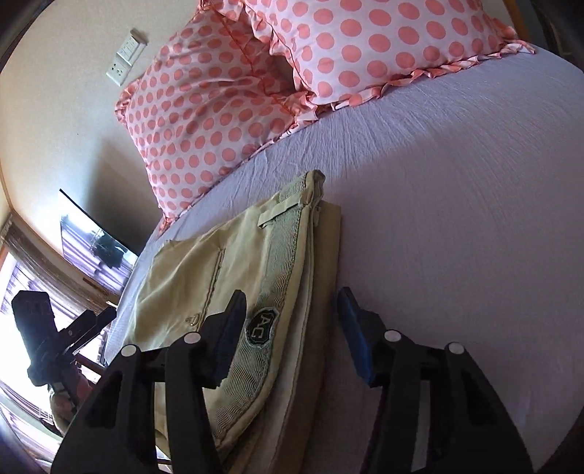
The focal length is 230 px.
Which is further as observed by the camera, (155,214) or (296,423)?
(155,214)

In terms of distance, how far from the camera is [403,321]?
0.096m

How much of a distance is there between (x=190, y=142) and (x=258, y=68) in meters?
0.216

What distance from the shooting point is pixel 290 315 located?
0.104m

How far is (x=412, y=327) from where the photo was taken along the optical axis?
92 millimetres

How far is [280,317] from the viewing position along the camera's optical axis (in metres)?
0.103

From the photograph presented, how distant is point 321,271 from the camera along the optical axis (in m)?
0.125

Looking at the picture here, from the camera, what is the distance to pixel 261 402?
8.2cm

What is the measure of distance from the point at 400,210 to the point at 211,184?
403 millimetres

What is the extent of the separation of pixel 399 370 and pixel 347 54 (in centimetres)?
34.1

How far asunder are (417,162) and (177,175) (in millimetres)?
466

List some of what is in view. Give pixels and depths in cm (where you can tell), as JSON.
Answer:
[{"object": "window", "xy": [7, 343]}, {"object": "pants", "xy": [241, 277], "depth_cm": 15.7}, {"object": "wall socket", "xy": [126, 58]}]

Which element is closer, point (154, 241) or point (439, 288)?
point (439, 288)

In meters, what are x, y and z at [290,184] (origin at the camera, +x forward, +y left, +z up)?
(0.163, 0.001, 0.039)

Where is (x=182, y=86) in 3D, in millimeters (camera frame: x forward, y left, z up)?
(358, 233, 321)

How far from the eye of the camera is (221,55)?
0.328m

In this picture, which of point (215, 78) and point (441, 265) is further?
point (215, 78)

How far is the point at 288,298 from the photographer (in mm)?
108
